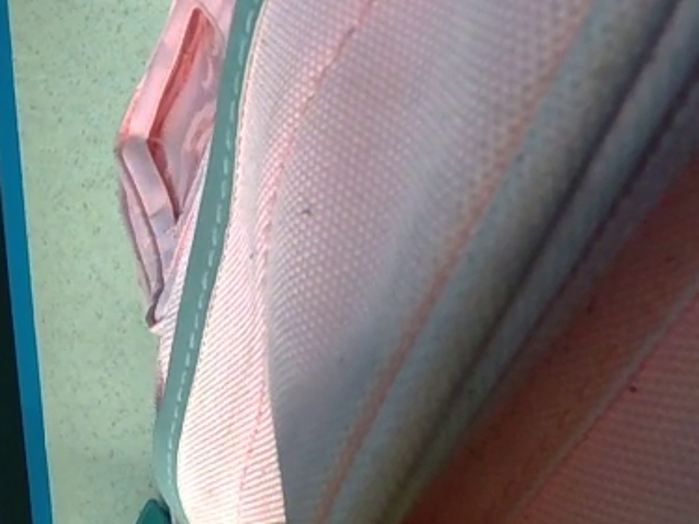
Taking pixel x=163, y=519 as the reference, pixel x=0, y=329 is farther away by 23 centimeters.
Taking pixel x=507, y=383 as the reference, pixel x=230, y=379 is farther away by 5 centimeters.
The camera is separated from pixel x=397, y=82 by 8 centimeters.
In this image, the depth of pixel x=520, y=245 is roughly 7 centimeters.
